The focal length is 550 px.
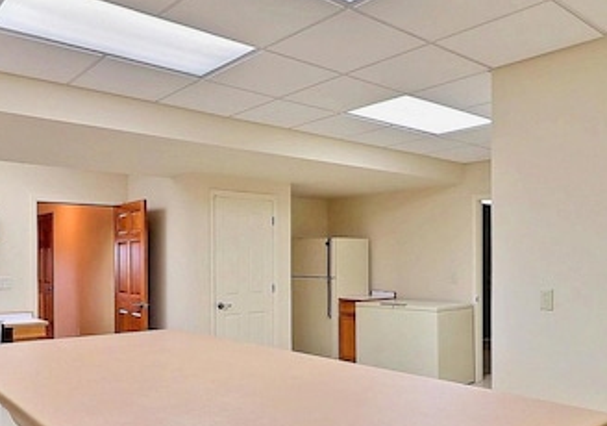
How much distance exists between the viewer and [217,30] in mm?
2654

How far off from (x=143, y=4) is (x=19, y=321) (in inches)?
151

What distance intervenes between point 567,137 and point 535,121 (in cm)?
20

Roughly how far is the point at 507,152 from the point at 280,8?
1.48 meters

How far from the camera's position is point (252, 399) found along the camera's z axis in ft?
5.14

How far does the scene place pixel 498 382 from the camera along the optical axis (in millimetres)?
2981

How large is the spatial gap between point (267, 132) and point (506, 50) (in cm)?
190

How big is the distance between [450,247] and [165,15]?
14.8 feet

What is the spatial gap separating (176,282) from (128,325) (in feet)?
2.99

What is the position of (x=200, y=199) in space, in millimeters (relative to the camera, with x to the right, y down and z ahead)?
(-1009, -112, 5340)

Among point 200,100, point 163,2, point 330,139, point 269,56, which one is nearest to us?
point 163,2

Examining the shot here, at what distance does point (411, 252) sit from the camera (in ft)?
21.8

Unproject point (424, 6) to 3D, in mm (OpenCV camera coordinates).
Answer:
(503, -851, 2506)

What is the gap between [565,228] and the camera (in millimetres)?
2861

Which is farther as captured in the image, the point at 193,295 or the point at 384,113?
the point at 193,295

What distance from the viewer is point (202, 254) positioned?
209 inches

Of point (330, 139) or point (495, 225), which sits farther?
point (330, 139)

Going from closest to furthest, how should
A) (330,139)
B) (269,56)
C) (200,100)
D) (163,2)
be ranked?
(163,2) → (269,56) → (200,100) → (330,139)

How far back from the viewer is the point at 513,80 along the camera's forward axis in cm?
315

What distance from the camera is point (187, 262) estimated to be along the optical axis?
5374mm

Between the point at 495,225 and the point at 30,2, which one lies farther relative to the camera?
the point at 495,225

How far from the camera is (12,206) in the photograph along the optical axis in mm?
5477

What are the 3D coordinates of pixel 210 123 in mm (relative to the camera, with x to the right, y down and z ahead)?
(-675, -614, 3994)
